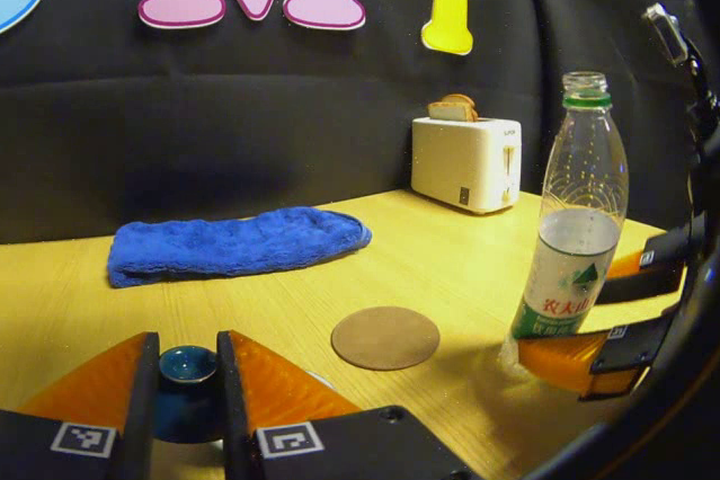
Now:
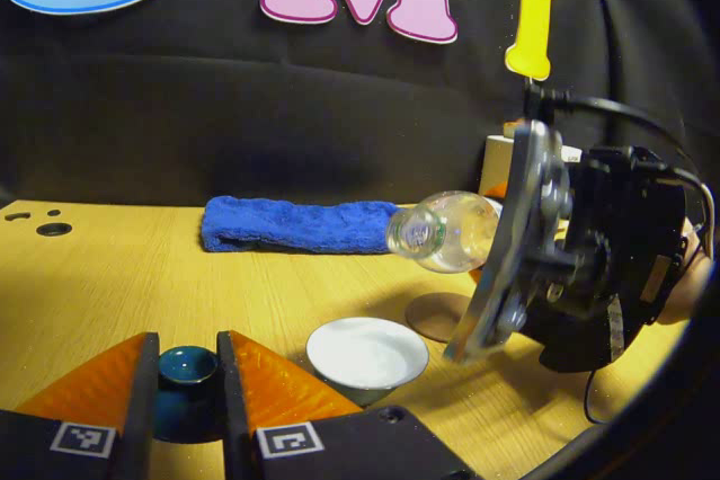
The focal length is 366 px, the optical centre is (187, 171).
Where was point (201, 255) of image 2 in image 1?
[108, 292]
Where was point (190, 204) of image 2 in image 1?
[102, 234]
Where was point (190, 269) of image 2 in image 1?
[97, 309]
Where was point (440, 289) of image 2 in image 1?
[371, 302]
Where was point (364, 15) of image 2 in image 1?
[257, 10]
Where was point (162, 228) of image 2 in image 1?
[70, 266]
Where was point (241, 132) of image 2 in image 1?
[138, 153]
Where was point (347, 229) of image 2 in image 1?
[265, 244]
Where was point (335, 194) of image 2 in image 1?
[252, 204]
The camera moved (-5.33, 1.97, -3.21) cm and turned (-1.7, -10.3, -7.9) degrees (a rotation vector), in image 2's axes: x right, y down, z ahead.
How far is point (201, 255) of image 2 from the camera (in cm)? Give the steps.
In image 1: (108, 292)
Lens distortion: too large to triangulate
Depth by eye ≈ 44.3 cm
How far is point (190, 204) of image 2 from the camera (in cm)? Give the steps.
In image 1: (102, 234)
Lens distortion: too large to triangulate
Depth by eye ≈ 61.2 cm
